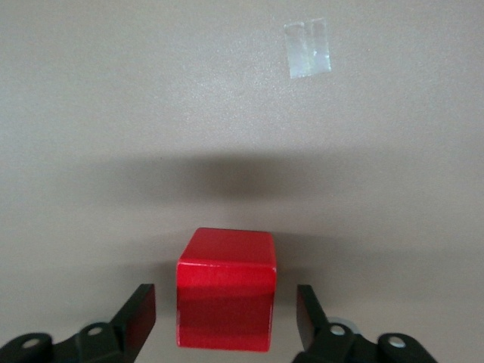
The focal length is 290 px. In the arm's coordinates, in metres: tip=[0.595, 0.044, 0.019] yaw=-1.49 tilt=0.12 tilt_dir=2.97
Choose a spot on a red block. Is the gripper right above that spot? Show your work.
Red block: at (227, 291)
Spot straight below the gripper: (225, 295)
Error right in the picture ≈ 0.002 m
Error up in the picture ≈ 0.015 m
Picture right, in the arm's axes = (cos(yaw), sin(yaw)) = (cos(-1.49), sin(-1.49)) = (0.081, -0.997)
Picture up, in the arm's axes = (-sin(yaw), cos(yaw)) = (0.997, 0.081)
Move = error right × picture right + error up × picture up = 0.002 × (0.081, -0.997) + 0.015 × (0.997, 0.081) = (0.015, -0.001) m
Target = tip + move = (0.595, 0.044) + (0.015, -0.001) = (0.610, 0.043) m
Distance to move = √(0.015² + (-0.001)²) = 0.015 m
Lined up (within 0.02 m)? 0.015 < 0.02, so yes
